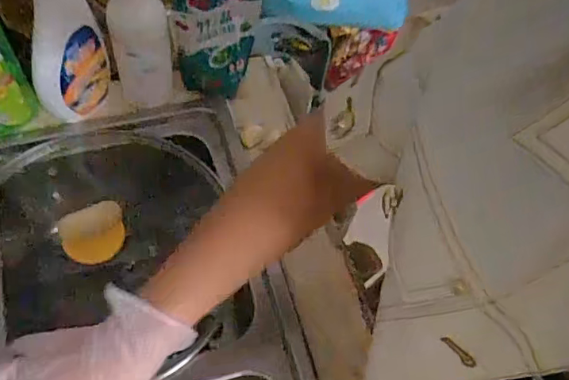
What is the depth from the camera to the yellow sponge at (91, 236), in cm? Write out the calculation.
Edges: (56, 232), (126, 232)
True span parallel to the image plane ≈ 7.4 cm
Span in pixels = 126 − 56 = 70 px
Focal length ≈ 510 px
Depth = focal length × true span ÷ span in pixels = 510 × 7.4 ÷ 70 = 53.9 cm
